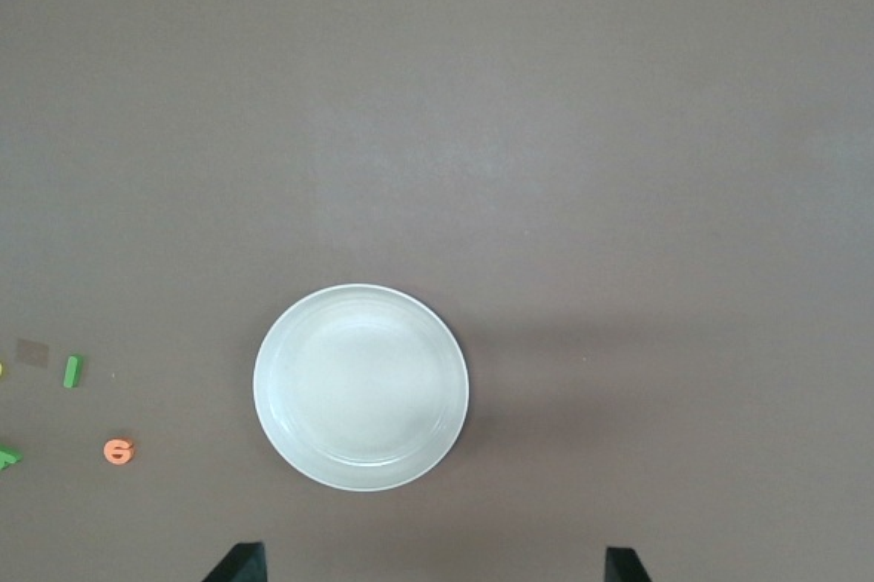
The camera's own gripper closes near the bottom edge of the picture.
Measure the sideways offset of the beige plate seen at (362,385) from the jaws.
9.6 cm to the left.

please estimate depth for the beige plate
55.0 cm.

